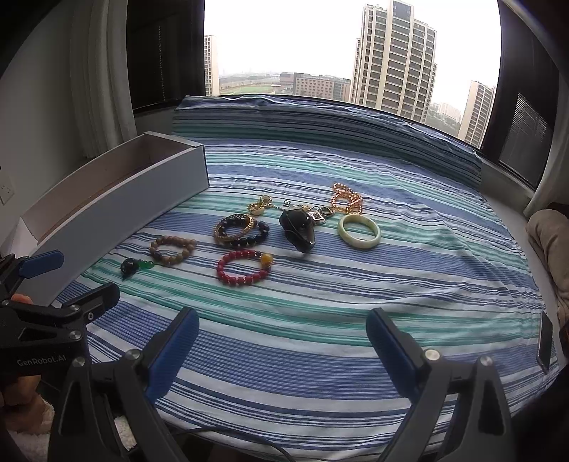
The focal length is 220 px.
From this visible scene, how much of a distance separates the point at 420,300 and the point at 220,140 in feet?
2.365

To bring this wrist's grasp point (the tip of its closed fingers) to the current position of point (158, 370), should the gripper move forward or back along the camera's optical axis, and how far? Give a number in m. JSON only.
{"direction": "back", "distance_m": 0.064}

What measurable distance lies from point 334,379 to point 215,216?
31.9cm

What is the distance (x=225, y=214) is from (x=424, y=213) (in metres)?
0.428

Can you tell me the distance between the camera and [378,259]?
1.054 ft

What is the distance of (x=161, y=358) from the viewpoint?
6.9 centimetres

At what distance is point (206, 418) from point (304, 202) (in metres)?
0.385

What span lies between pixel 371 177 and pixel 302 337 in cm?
44.3

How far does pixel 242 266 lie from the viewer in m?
0.305

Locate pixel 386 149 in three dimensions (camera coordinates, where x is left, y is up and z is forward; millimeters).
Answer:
(-349, 322, 614)

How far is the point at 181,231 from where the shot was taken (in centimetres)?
35.0

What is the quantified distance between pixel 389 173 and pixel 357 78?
53.3cm

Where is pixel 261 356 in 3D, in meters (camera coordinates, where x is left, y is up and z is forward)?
(0.022, -0.121, 0.219)

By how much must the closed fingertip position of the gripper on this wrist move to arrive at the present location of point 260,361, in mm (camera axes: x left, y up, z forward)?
(23, -90, 85)

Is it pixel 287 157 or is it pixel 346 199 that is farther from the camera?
pixel 287 157

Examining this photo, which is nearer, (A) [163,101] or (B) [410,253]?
(B) [410,253]

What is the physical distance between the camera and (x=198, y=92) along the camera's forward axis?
2.328 ft

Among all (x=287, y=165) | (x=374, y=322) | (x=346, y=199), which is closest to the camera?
(x=374, y=322)

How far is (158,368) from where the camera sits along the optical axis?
65mm

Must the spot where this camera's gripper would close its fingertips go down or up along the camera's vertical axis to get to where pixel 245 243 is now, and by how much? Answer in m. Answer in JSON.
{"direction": "up", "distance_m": 0.040}

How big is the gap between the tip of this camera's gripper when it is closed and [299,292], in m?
0.153

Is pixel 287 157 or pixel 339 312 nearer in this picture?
pixel 339 312

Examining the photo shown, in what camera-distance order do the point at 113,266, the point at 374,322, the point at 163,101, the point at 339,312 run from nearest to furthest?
1. the point at 374,322
2. the point at 339,312
3. the point at 113,266
4. the point at 163,101

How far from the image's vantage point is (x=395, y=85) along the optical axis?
655 millimetres

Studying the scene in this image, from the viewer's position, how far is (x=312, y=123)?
621 mm

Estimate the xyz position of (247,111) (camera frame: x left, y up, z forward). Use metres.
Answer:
(0.112, 0.453, 0.627)

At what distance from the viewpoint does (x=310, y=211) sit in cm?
39.2
